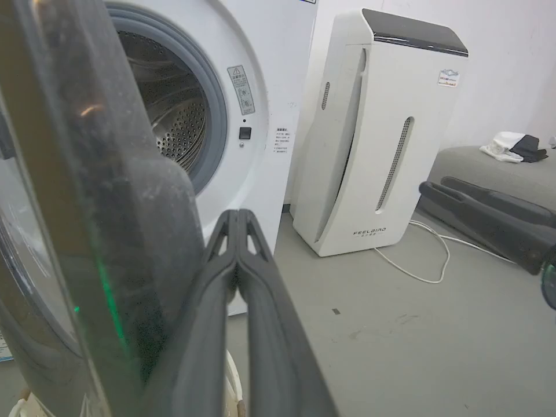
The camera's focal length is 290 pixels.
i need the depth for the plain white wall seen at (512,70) Roughly 145.2 centimetres from the viewpoint.
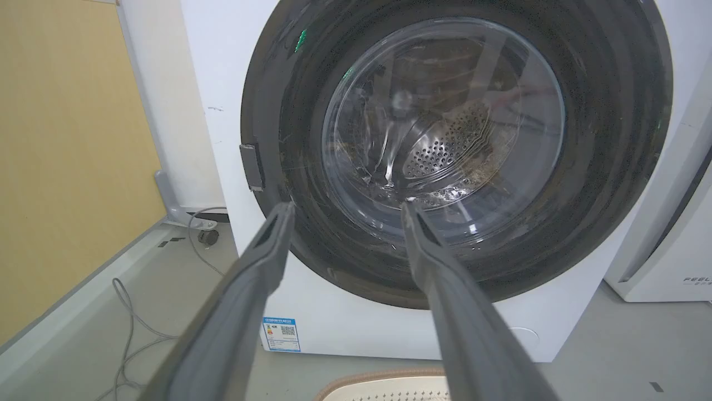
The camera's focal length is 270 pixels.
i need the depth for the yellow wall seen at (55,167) Roughly 62.6 centimetres from the viewpoint.
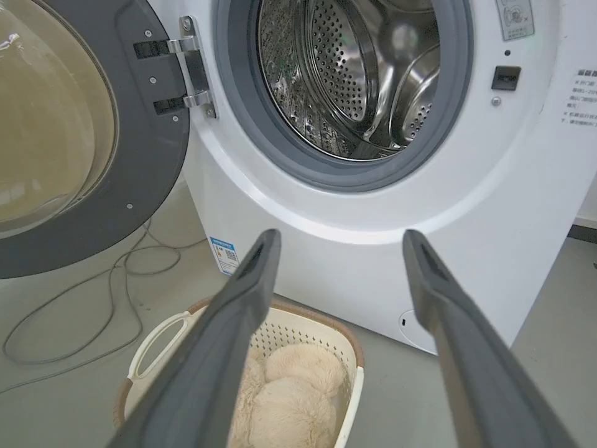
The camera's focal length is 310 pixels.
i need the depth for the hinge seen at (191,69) Roughly 45.8 centimetres from the viewpoint.
